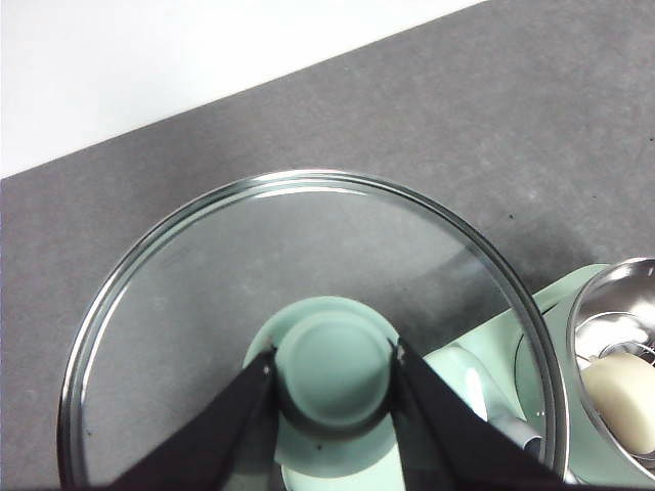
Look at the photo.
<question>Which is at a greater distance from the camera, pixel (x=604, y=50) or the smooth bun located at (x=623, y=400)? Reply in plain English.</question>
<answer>Ranking pixel (x=604, y=50) and the smooth bun located at (x=623, y=400) by depth, the farther comes out as pixel (x=604, y=50).</answer>
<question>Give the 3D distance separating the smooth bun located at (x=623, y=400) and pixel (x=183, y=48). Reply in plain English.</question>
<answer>From the smooth bun located at (x=623, y=400) to pixel (x=183, y=48) it is 49.1 centimeters.</answer>
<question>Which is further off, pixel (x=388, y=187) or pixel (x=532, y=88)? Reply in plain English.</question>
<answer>Comparing how far pixel (x=388, y=187) and pixel (x=532, y=88) are from the camera, the farther is pixel (x=532, y=88).</answer>
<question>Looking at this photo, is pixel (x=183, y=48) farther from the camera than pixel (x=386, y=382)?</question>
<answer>Yes</answer>
